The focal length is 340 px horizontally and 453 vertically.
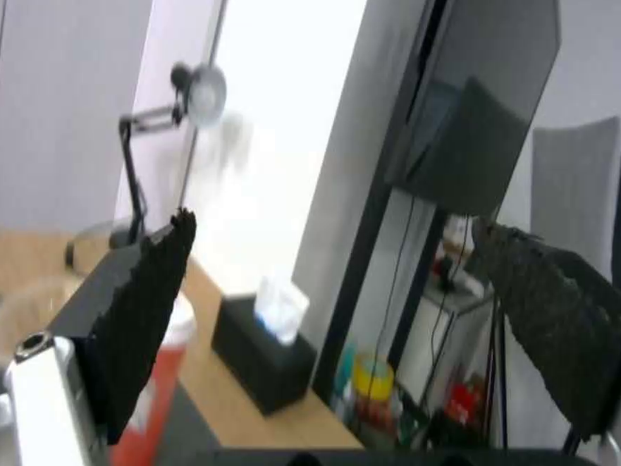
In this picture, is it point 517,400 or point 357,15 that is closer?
point 357,15

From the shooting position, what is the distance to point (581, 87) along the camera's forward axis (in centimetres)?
241.7

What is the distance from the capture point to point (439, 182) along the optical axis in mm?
887

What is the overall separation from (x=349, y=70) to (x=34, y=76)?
3.504 feet

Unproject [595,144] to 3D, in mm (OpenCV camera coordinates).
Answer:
(1025, -239, 1214)

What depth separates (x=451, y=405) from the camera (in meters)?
2.533

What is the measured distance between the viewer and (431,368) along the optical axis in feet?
5.891

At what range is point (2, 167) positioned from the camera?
1128 millimetres

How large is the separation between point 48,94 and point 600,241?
2012 millimetres

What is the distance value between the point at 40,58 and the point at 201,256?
74.1cm

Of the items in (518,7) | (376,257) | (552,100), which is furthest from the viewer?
(552,100)

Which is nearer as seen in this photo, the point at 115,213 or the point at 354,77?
the point at 354,77

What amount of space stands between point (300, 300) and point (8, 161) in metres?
1.113

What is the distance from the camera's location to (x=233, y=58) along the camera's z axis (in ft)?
3.488

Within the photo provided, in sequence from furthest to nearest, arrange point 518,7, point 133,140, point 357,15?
point 133,140, point 518,7, point 357,15

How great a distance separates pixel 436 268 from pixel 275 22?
1.394 m

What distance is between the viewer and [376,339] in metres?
1.364

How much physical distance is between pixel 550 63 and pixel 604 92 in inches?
61.83

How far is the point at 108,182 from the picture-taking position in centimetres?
137.7

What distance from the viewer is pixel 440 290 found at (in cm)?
183.1

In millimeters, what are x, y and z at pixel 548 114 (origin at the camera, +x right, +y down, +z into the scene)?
(1783, -666, 2529)

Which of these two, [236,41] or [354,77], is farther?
[236,41]

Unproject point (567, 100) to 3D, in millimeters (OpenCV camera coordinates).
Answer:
(1875, -727, 2466)
